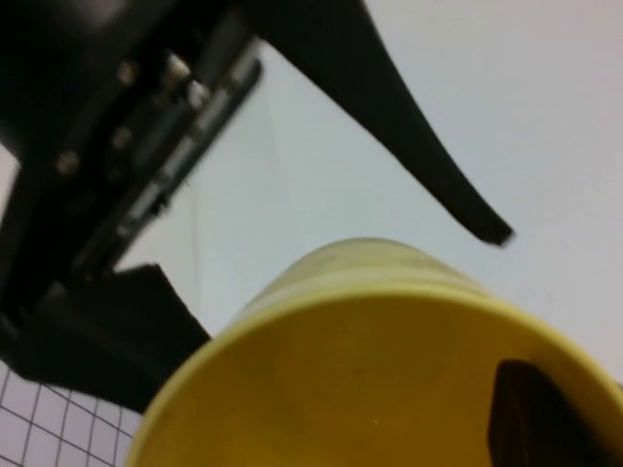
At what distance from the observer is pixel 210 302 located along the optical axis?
0.80 m

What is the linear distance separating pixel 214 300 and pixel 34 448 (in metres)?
0.29

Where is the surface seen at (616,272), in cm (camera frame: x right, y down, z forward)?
(29.8, 3.1, 56.6)

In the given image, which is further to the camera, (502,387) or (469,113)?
(469,113)

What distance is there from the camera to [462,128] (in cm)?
67.3

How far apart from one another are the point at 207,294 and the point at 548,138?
0.47 metres

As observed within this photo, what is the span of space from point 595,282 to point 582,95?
19.6 centimetres

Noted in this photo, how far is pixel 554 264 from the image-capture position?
23.37 inches

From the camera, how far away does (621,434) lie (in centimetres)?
8.9

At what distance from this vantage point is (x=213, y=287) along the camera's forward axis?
80.3 centimetres

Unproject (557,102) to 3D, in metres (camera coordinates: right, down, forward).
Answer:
(0.268, -0.146, 0.627)

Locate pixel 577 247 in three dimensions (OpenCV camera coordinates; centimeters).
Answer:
(27.1, 0.7, 58.7)

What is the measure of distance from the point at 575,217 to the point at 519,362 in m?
0.54

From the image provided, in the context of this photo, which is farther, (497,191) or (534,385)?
(497,191)

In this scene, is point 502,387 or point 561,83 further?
point 561,83

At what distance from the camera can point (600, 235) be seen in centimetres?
57.9

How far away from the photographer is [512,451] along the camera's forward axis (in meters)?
0.10

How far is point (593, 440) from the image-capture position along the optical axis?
0.08 m

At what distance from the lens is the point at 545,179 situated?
0.61 meters

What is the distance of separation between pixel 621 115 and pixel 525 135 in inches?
3.61
